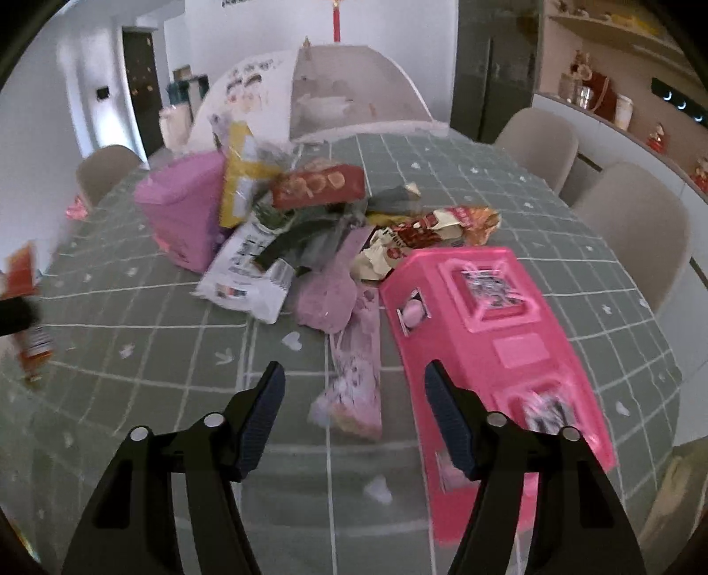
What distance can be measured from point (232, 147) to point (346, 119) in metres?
0.441

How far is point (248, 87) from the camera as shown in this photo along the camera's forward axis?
1.429ft

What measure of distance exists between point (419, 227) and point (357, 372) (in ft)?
0.373

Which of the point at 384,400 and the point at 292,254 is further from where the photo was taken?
the point at 292,254

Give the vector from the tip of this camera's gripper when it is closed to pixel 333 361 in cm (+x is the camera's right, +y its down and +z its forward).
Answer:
(-1.4, 0.3, 3.5)

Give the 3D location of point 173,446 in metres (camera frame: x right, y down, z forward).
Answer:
(-0.056, 0.046, 0.062)

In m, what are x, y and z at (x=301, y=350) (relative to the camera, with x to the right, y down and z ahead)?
(-0.034, 0.034, 0.171)

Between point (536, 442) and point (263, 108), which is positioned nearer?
point (536, 442)

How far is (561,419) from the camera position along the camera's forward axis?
96 millimetres

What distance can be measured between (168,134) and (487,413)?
815 millimetres

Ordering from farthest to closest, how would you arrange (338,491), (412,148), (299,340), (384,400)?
(412,148) > (299,340) > (384,400) > (338,491)

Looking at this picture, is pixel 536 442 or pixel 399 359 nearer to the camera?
pixel 536 442

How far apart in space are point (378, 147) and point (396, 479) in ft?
1.543

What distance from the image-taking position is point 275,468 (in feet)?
0.397

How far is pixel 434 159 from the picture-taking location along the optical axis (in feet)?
1.292

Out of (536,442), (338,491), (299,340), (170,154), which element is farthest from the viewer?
(170,154)

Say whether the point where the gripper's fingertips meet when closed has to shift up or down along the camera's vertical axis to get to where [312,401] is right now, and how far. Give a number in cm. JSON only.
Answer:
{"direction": "down", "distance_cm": 2.4}

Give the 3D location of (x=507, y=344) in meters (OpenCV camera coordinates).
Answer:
(0.081, 0.025, 0.127)

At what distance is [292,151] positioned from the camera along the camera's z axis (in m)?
0.418

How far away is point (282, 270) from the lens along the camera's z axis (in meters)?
0.176

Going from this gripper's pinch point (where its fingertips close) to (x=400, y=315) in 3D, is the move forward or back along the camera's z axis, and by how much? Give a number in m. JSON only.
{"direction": "forward", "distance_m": 0.045}

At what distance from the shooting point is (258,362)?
16.5cm

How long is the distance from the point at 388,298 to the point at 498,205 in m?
0.224

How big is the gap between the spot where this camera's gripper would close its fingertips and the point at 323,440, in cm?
4.5

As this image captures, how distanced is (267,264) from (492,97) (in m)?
1.669

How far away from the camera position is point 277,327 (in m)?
0.183

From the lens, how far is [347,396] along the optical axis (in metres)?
0.133
